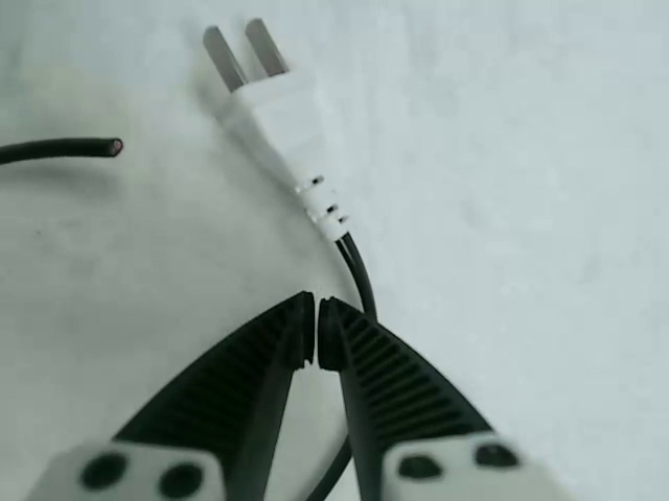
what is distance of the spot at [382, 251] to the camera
130 millimetres
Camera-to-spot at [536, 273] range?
133 millimetres
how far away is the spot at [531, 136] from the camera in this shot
125 millimetres
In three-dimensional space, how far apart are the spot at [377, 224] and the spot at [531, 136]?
46 millimetres
